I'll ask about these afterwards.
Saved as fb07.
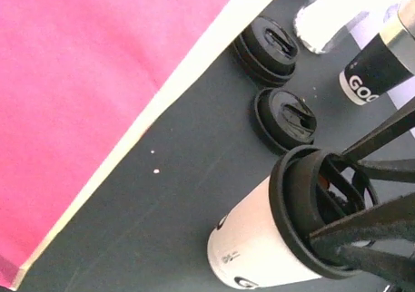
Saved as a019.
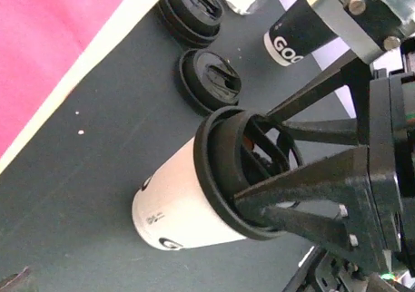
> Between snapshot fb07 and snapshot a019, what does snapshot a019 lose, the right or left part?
left
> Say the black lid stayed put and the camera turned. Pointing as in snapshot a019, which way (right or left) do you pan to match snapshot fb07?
left
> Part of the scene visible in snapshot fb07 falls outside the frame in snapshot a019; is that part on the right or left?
left
